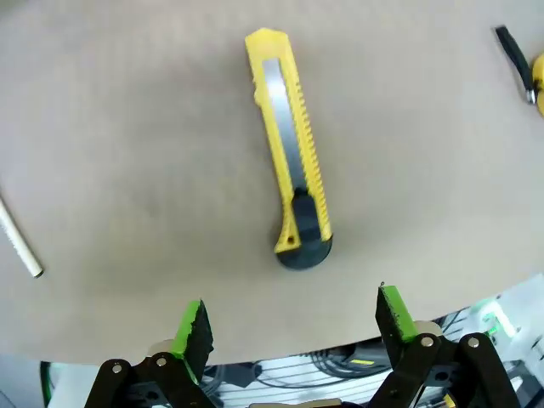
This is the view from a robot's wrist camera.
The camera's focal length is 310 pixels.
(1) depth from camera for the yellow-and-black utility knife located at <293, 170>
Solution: 17.1 cm
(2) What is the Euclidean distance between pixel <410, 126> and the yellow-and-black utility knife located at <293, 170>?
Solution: 7.9 cm
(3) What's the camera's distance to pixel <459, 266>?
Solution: 22.1 cm
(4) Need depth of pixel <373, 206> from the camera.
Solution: 19.4 cm
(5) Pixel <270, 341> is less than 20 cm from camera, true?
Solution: Nope
